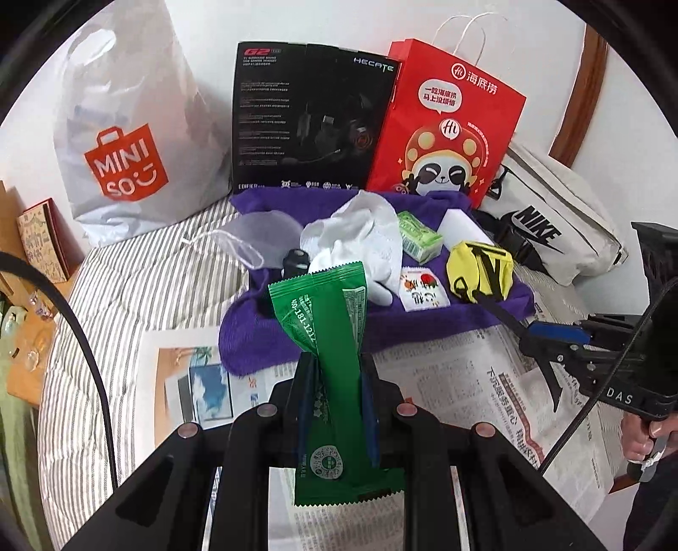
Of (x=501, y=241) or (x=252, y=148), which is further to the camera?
(x=501, y=241)

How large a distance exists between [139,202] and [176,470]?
1.016ft

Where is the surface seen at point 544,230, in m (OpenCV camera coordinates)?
(0.387, -0.118, 0.354)

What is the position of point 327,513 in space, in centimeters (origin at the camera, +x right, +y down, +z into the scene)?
(-0.5, 15.8, 13.9)

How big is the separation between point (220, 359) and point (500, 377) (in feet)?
0.930

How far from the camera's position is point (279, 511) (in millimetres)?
135

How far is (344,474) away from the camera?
0.293ft

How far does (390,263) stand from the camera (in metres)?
0.269

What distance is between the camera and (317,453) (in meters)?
0.095

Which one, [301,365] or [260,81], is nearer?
[301,365]

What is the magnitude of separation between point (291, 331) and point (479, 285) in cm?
23.8

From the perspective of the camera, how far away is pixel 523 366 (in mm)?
246

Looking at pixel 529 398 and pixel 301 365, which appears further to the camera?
pixel 529 398

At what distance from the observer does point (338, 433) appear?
3.87 inches

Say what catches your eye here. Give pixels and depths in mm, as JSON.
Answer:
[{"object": "striped bed", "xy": [140, 296], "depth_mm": 225}, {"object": "green foil sachet", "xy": [329, 339], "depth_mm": 121}, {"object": "purple towel", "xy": [263, 335], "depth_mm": 192}, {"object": "newspaper", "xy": [458, 382], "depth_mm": 226}]

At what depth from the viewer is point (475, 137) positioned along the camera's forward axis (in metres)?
0.319

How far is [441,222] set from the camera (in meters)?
0.352

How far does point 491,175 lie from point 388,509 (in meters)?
0.511
